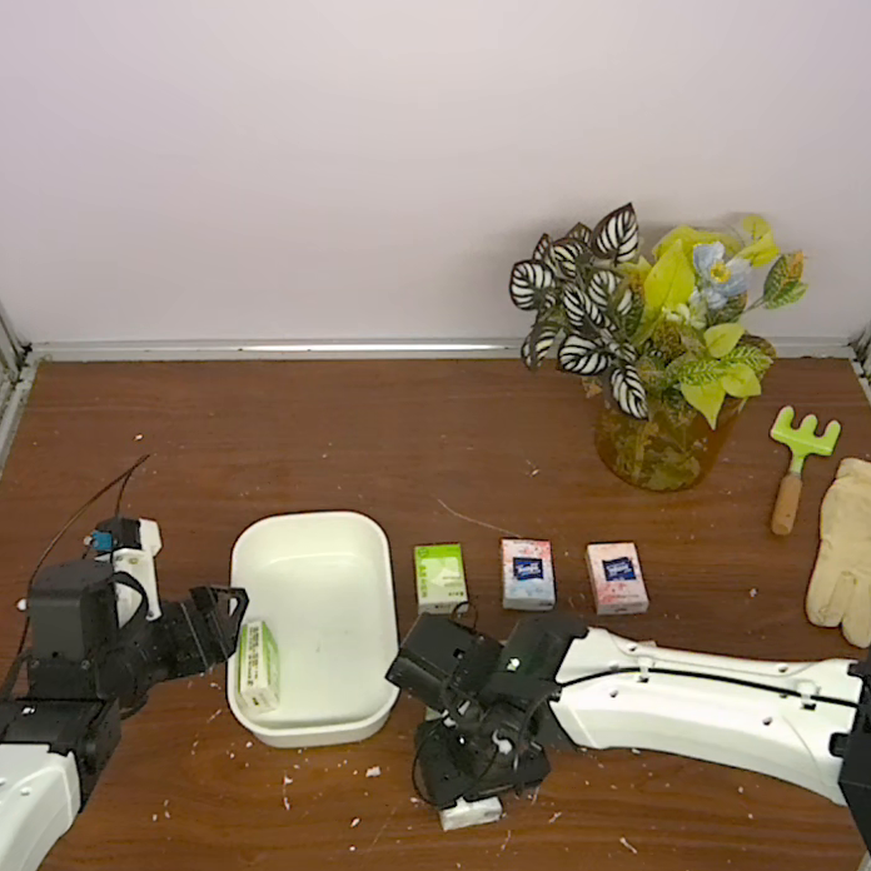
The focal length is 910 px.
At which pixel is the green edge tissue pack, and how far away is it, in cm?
(258, 666), 89.1 cm
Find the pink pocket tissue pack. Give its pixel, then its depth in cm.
(616, 568), 98.4 cm
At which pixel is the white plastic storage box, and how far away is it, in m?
(315, 650), 0.955 m
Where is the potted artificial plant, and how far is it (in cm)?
(666, 344), 93.0 cm
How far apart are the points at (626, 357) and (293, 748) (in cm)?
50.1
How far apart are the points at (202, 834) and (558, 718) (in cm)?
42.7
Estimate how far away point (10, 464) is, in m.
1.131
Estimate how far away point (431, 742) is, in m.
0.750
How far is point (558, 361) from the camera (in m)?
0.938
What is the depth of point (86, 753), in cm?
61.9
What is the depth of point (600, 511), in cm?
107.9
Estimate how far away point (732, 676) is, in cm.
52.0
